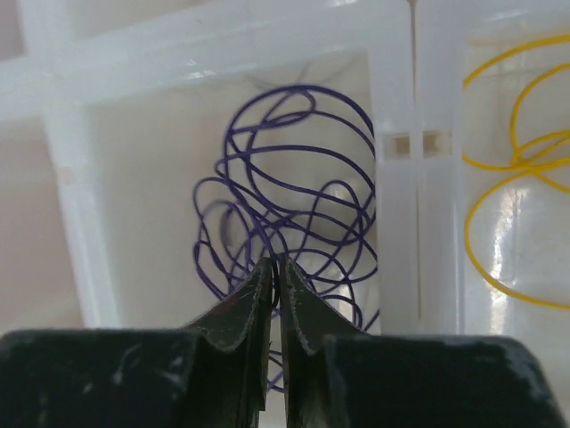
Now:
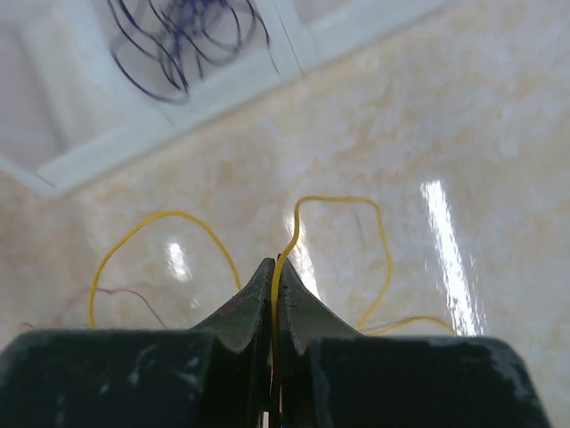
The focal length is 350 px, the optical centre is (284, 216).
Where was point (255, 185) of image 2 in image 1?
out of view
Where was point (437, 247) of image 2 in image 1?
out of view
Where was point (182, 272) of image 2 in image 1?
out of view
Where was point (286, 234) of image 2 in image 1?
out of view
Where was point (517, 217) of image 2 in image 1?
out of view
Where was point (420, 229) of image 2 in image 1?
out of view
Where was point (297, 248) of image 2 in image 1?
out of view
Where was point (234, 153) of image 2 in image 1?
out of view
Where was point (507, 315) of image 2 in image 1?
out of view
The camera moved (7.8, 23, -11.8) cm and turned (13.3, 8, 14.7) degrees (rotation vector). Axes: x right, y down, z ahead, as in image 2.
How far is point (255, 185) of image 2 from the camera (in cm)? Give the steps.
Match in image 1: out of view, so can't triangulate
Depth by eye ≈ 29.3 cm
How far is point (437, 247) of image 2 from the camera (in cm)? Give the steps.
Match in image 1: out of view, so can't triangulate
Depth by eye ≈ 26.7 cm
